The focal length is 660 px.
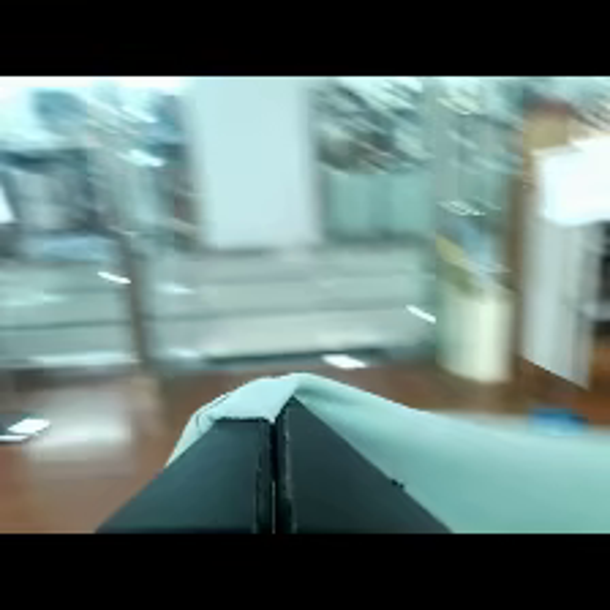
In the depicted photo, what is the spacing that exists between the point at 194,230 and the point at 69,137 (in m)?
0.444

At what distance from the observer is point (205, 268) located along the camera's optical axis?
6.787 ft

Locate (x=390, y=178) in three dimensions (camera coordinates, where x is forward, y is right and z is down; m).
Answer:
(1.994, 0.325, -0.419)

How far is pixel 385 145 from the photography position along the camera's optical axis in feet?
6.391

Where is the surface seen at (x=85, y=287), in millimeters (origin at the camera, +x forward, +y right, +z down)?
(2050, -621, -89)

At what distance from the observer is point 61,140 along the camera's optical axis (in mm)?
1881

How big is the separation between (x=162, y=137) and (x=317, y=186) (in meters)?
0.482

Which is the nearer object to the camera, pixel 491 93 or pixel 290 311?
pixel 491 93

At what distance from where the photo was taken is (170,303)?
6.870 ft

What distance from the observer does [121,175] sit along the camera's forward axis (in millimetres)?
1931

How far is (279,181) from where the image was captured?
1.983 m

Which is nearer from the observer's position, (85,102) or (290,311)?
(85,102)

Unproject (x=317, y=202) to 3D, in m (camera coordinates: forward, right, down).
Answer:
(2.014, 0.102, -0.348)

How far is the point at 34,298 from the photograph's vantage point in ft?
6.721

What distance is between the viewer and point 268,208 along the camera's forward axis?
2.014 meters

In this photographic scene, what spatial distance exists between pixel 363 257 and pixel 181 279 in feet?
1.914

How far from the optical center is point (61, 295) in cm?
205.3

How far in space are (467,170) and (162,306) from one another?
102.5cm

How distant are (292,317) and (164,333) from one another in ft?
1.376

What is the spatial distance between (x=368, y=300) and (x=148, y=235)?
0.730 meters
